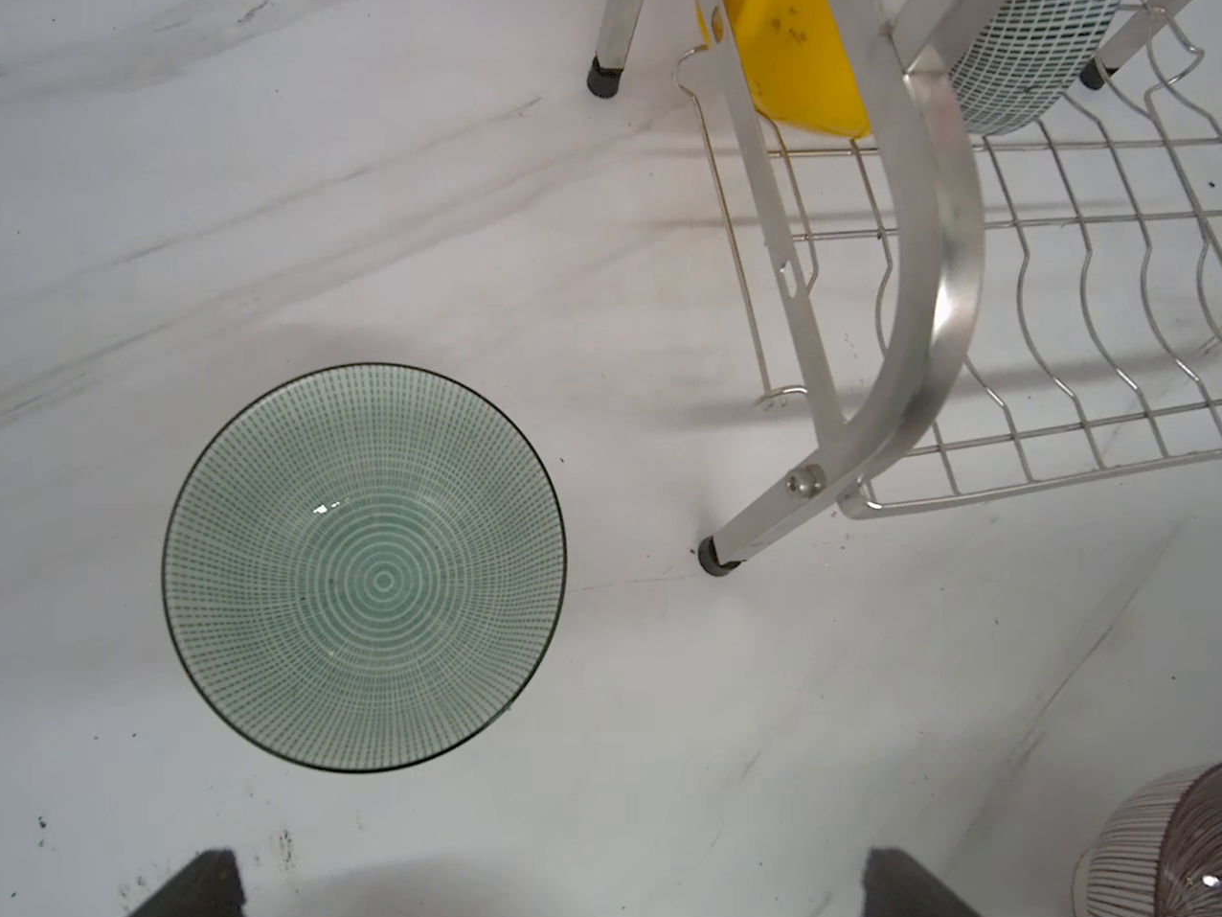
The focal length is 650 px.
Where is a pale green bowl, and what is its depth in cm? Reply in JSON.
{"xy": [362, 561], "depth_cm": 23.0}
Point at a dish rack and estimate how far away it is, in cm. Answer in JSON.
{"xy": [1134, 362], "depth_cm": 33.5}
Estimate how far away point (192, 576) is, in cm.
18.3
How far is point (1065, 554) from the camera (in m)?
0.298
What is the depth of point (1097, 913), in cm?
23.1
